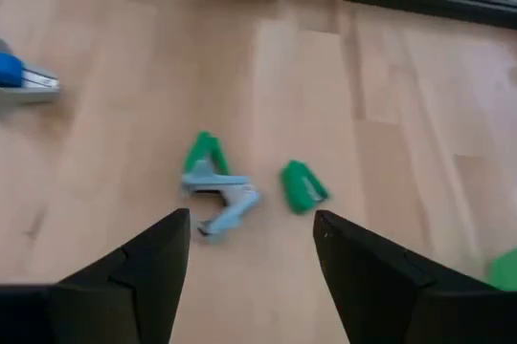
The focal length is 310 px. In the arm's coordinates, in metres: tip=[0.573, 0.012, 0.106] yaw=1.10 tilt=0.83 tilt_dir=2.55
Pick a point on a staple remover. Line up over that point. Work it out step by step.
Staple remover: pixel (241, 198)
Where the gripper would land: (221, 274)
Gap right in the image: about 0.012 m
Gap up in the image: about 0.049 m
Image right, in the arm's axes = (cos(yaw), sin(yaw)) = (cos(1.10), sin(1.10)) = (0.454, 0.891)
Image up, in the arm's axes = (-sin(yaw), cos(yaw)) = (-0.891, 0.454)
Move = gap right * image right + gap up * image up = 0.012 * (0.454, 0.891) + 0.049 * (-0.891, 0.454) = (-0.038, 0.033) m
Target = tip + move = (0.573, 0.012) + (-0.038, 0.033) = (0.535, 0.045) m
Length of the move = sqrt((-0.038)^2 + 0.033^2) = 0.050 m
Lined up already (within 0.02 m)? 0.050 >= 0.02, so no
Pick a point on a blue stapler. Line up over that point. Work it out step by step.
Blue stapler: pixel (4, 71)
Where the gripper would land: (221, 274)
Gap right in the image: about -0.157 m
Gap up in the image: about 0.126 m
Image right, in the arm's axes = (cos(yaw), sin(yaw)) = (cos(1.10), sin(1.10)) = (0.454, 0.891)
Image up, in the arm's axes = (-sin(yaw), cos(yaw)) = (-0.891, 0.454)
Move = gap right * image right + gap up * image up = -0.157 * (0.454, 0.891) + 0.126 * (-0.891, 0.454) = (-0.184, -0.083) m
Target = tip + move = (0.573, 0.012) + (-0.184, -0.083) = (0.389, -0.071) m
Length of the move = sqrt((-0.184)^2 + (-0.083)^2) = 0.202 m
Lined up already (within 0.02 m)? 0.202 >= 0.02, so no
